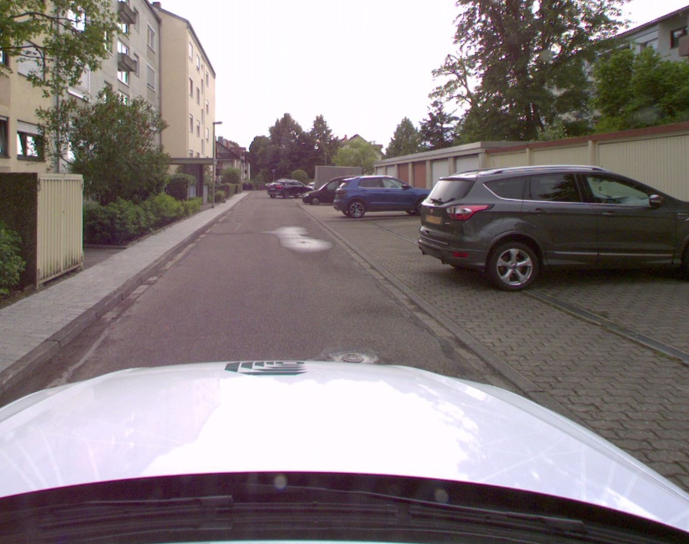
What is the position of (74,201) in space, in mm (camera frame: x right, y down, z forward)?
(-4265, -1036, 7006)

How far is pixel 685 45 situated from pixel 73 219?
1558 inches

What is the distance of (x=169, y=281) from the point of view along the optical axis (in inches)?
292

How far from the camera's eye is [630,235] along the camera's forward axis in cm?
747

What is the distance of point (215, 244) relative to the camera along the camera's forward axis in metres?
11.4

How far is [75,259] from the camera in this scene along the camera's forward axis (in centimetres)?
724

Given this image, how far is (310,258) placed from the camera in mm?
9321

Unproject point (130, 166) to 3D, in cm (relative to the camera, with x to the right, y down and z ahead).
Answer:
(-612, -285, 1278)

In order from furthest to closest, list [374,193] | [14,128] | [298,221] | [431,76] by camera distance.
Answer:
[431,76] → [374,193] → [298,221] → [14,128]

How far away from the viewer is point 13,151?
1318 centimetres

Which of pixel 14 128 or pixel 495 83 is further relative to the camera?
pixel 495 83

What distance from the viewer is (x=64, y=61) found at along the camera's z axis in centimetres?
605

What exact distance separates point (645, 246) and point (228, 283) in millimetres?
5789

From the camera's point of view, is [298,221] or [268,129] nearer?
[298,221]

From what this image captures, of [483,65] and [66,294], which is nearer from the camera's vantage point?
[66,294]

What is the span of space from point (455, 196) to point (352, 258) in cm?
270

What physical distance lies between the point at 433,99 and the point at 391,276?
35.2 meters

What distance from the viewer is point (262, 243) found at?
37.2 ft

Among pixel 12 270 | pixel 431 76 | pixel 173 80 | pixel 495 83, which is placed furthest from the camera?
pixel 431 76

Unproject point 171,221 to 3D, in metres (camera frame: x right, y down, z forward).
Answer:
(-5.88, -1.60, 15.71)

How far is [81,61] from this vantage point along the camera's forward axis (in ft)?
19.8

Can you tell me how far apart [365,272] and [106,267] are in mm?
4306

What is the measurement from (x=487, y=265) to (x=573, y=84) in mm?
38568
